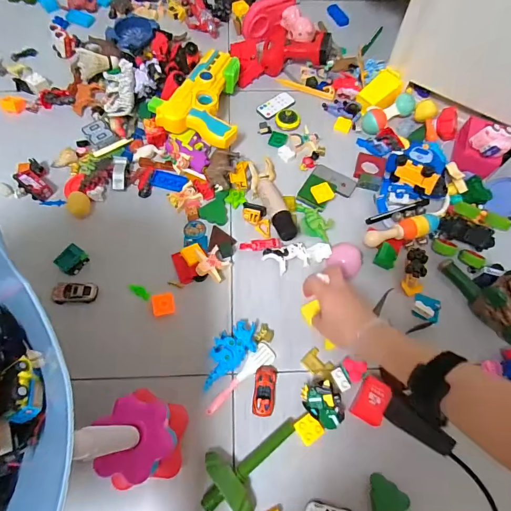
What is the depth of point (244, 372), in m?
0.53
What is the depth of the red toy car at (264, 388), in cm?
52.7
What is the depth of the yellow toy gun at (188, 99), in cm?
73.7
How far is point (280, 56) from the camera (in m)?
0.78
